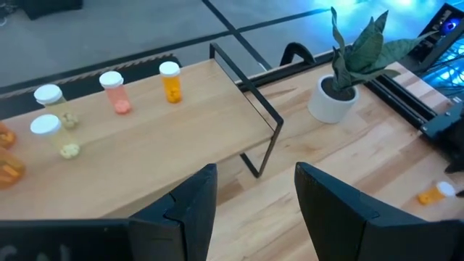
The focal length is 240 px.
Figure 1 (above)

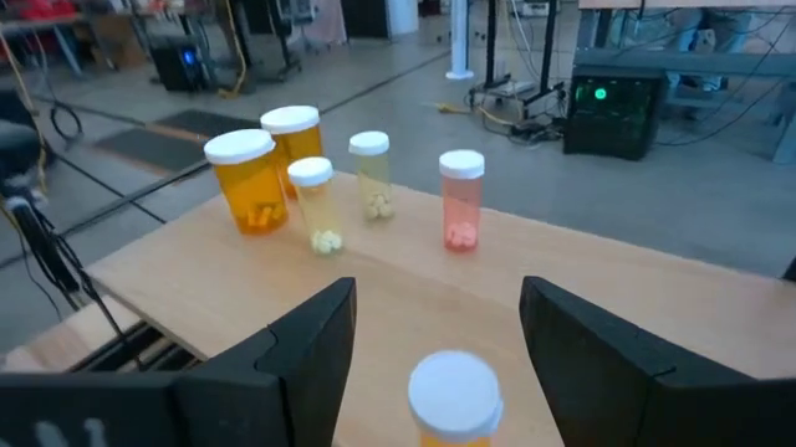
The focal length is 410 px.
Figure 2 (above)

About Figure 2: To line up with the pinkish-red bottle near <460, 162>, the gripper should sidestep right.
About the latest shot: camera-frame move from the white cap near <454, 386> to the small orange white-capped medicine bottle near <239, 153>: 4.8 inches left, 3.7 inches up and 5.8 inches forward
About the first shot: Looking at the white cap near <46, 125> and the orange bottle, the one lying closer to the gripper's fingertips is the white cap.
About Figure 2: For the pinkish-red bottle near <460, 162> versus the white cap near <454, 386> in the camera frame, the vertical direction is up.
